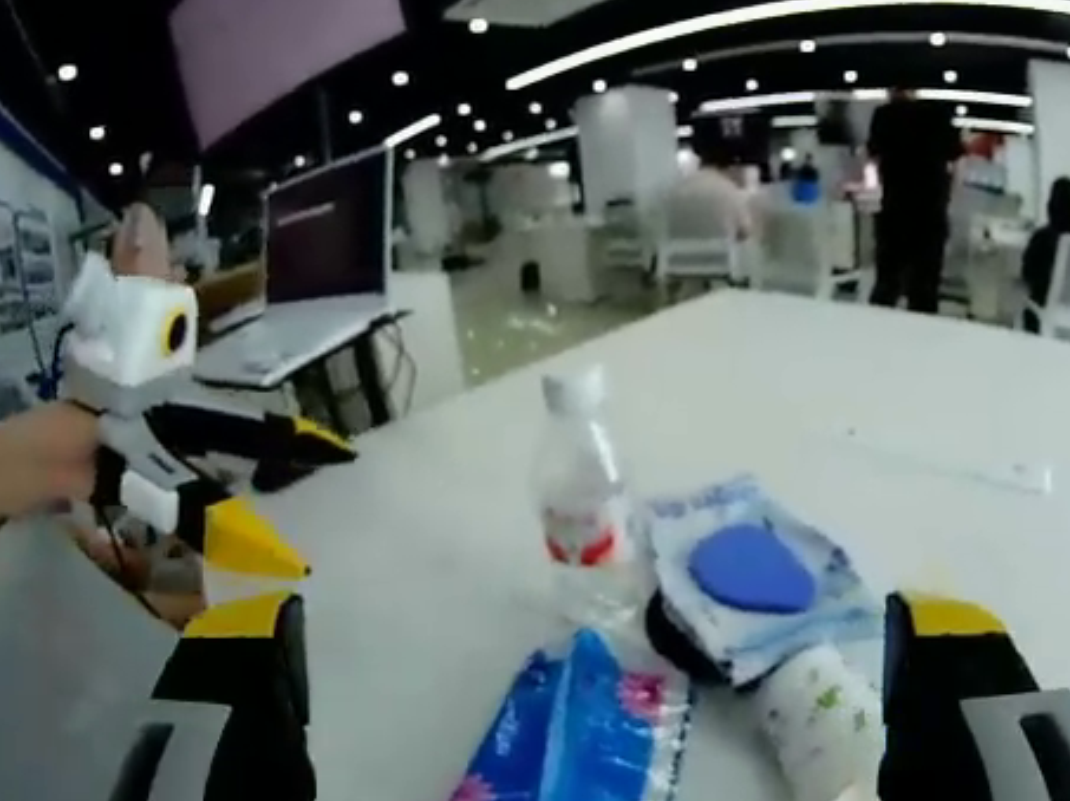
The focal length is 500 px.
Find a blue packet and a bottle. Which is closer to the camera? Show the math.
Blue packet: pixel (572, 771), depth: about 18.5 cm
Bottle: pixel (589, 521), depth: about 26.2 cm
Depths: 18.5 < 26.2
Closer: blue packet
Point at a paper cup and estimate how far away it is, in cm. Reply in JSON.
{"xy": [813, 705], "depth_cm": 17.2}
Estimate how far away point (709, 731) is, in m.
0.216
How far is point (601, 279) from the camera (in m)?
4.206
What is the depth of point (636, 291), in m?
3.982
